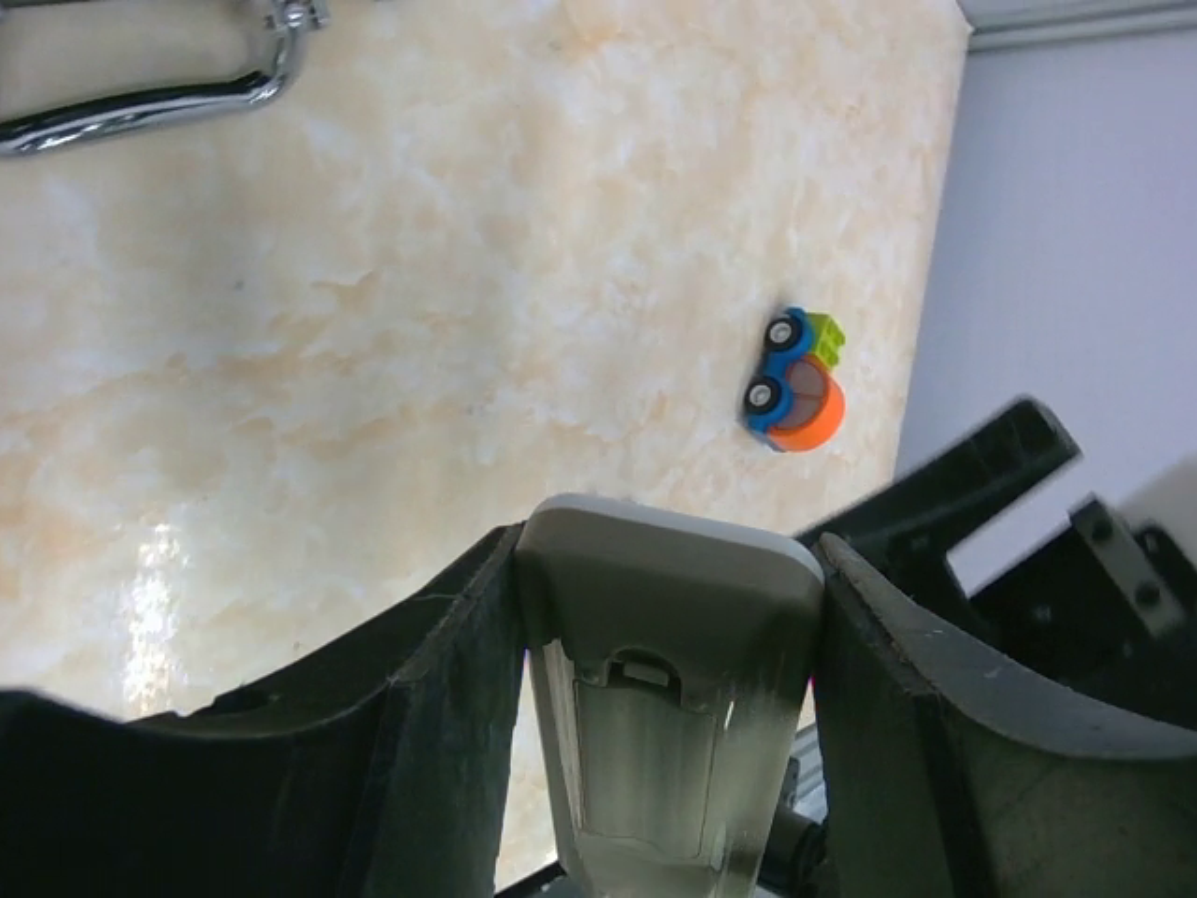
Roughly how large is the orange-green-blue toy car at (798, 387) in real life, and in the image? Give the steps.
Real span ~ 10.2 cm
Edges: (782, 449), (819, 312)
Apparent span = sqrt((819 - 782)**2 + (449 - 312)**2) = 142 px
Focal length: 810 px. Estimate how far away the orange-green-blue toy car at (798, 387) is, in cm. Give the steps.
Distance = focal length * real span / apparent span = 810 * 10.2 / 142 = 58.2 cm
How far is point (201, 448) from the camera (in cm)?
27.7
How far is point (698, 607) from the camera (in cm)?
12.0
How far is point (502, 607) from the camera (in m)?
0.12
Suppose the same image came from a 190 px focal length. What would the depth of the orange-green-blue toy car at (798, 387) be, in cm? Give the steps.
Distance = focal length * real span / apparent span = 190 * 10.2 / 142 = 13.6 cm
